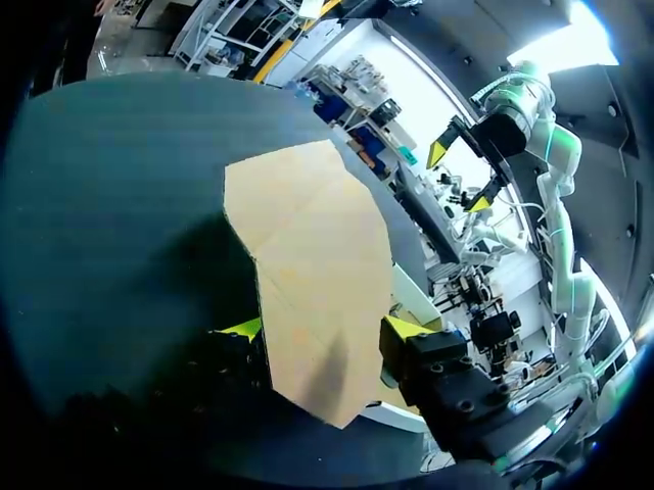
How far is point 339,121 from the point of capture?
12.993 feet

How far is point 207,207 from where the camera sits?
16.8 centimetres

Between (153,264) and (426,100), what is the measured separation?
508.5 centimetres

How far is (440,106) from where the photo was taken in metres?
3.515

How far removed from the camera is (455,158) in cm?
387.4

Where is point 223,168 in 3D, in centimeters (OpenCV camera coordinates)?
(-11.5, -7.8, 20.7)

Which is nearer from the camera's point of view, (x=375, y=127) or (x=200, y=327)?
(x=200, y=327)

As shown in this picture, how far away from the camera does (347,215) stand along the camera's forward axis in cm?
18.5

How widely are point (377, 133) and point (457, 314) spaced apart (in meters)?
3.985

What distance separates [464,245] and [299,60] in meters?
4.132

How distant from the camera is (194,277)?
5.07 inches

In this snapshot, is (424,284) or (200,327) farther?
(424,284)

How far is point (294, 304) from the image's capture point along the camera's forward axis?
96 mm

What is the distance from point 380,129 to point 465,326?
4.448 m

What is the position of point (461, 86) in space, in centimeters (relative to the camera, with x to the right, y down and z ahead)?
(271.3, -315.2, 294.1)

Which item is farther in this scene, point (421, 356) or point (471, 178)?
point (471, 178)

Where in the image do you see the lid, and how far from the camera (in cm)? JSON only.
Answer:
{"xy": [307, 235], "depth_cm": 12.4}

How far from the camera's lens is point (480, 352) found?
2.418 metres
